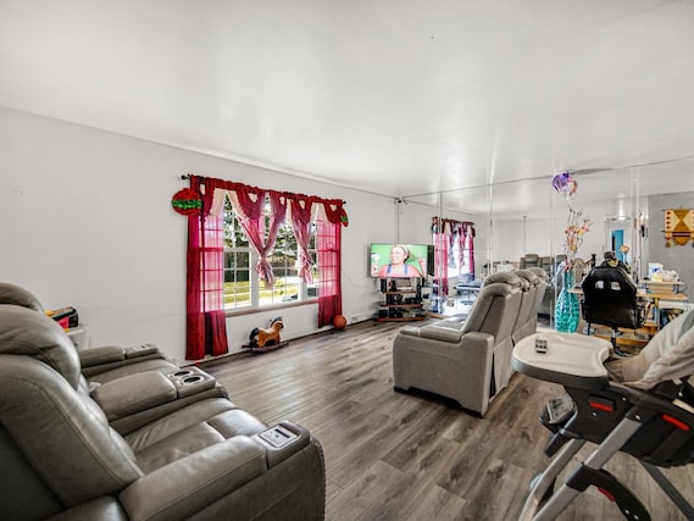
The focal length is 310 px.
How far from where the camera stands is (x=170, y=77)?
2.18m

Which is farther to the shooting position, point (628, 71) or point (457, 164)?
point (457, 164)

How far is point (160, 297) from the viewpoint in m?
3.52

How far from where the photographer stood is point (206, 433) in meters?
1.45

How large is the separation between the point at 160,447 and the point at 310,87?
7.50ft

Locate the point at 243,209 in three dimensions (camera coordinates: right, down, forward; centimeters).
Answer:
(-132, -66, 408)

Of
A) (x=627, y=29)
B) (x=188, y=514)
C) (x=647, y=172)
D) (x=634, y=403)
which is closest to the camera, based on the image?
(x=188, y=514)

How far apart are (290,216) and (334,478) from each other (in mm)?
3527

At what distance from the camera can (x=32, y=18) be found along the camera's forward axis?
167 centimetres

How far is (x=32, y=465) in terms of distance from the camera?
76cm

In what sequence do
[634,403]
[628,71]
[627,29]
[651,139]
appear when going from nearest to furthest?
1. [634,403]
2. [627,29]
3. [628,71]
4. [651,139]

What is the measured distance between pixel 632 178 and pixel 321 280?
16.5 ft

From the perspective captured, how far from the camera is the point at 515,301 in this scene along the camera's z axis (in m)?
2.63

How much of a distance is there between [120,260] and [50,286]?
0.55m

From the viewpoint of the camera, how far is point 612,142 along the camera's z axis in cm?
318

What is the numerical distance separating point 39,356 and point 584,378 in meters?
1.84

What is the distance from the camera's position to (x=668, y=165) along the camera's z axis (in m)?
3.84

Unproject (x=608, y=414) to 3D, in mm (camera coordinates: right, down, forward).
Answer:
(1061, 623, 1209)

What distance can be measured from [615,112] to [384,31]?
2.26 m

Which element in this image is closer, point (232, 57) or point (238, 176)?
point (232, 57)

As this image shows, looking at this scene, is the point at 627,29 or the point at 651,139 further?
the point at 651,139

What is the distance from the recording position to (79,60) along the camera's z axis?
2.01 metres

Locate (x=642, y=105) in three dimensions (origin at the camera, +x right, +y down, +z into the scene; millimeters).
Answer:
(2368, -1242, 2370)
